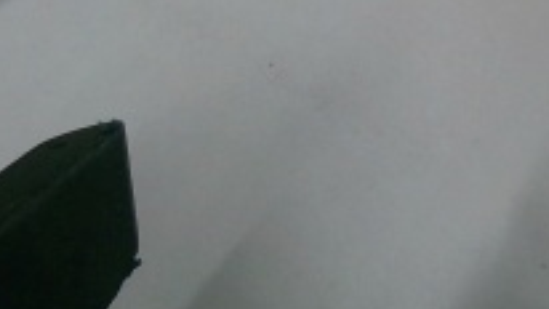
Compare the depth of the surface at [547, 294] and the surface at [465, 75]; which is closer to the camera?
Answer:
The surface at [547, 294]
Measure the surface at [515, 254] to the surface at [465, 75], straight line.
Answer:
Around 50 millimetres
What's the camera depth reading for the surface at [329, 307]?
Answer:
Around 120 millimetres
Is the surface at [515, 254] located more distant from the camera compared to the surface at [251, 35]?
Answer:
No
